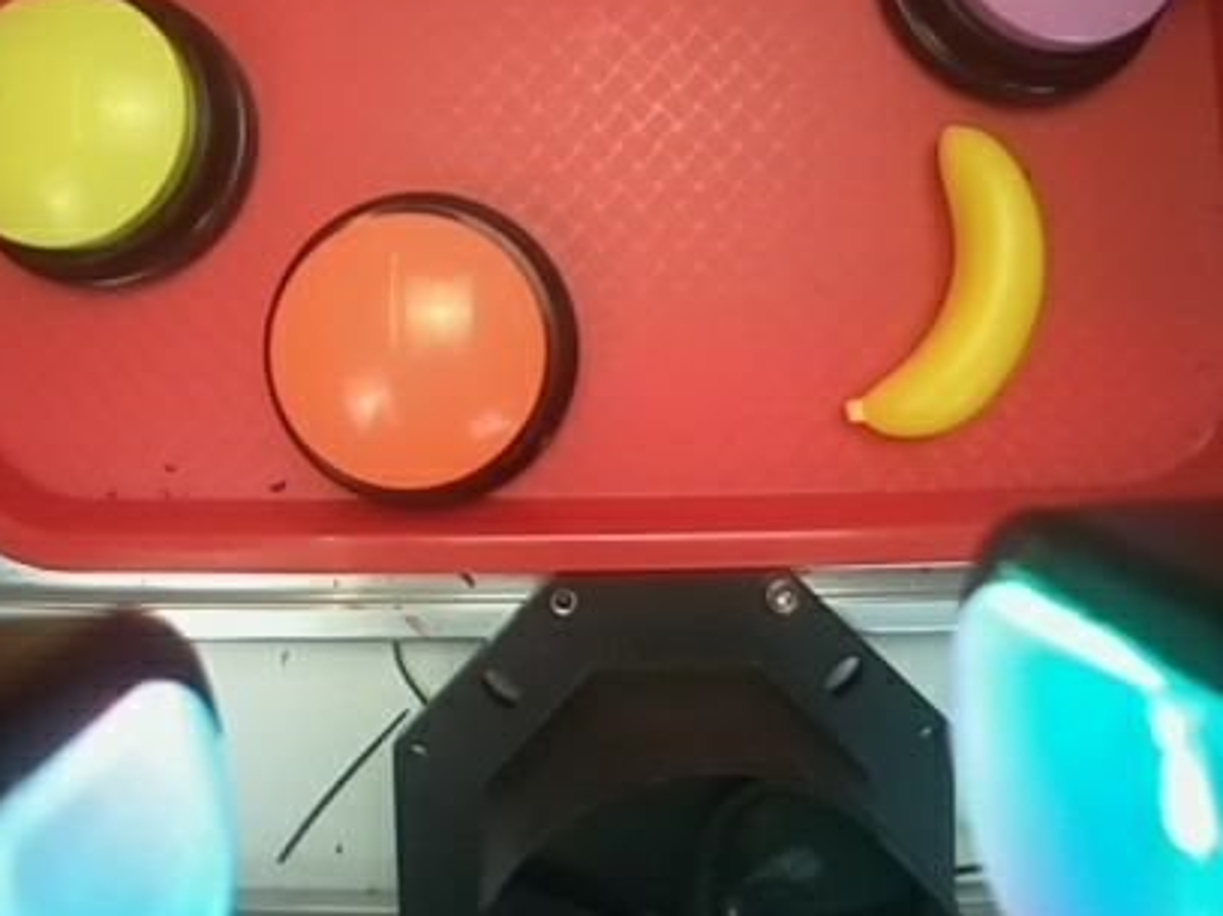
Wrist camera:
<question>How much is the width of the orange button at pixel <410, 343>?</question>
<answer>I'd put it at 3.2 in.</answer>
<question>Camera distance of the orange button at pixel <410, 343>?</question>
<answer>10.1 in.</answer>
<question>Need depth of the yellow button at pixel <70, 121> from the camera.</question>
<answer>The yellow button at pixel <70, 121> sits about 10.2 in away.</answer>
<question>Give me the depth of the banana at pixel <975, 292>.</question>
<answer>10.7 in.</answer>
